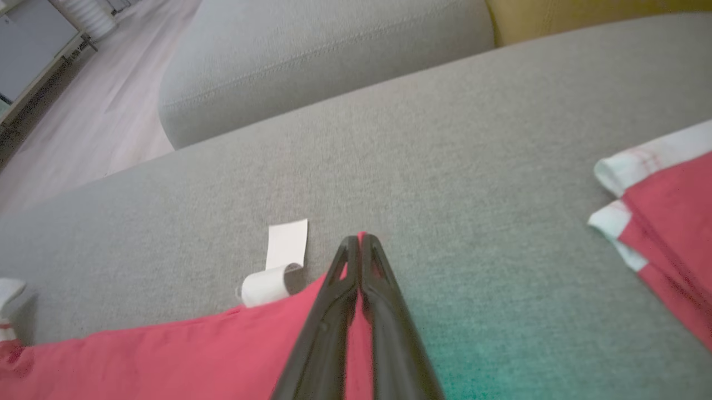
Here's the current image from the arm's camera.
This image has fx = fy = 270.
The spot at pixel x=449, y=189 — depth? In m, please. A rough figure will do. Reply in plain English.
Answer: The spot at pixel x=449, y=189 is at a depth of 0.15 meters.
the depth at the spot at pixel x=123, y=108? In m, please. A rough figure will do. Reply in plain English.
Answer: From the lens, the spot at pixel x=123, y=108 is about 1.35 meters away.
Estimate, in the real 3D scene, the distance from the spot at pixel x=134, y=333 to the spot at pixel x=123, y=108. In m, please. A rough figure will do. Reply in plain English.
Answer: Going straight from the spot at pixel x=134, y=333 to the spot at pixel x=123, y=108 covers 1.72 meters.
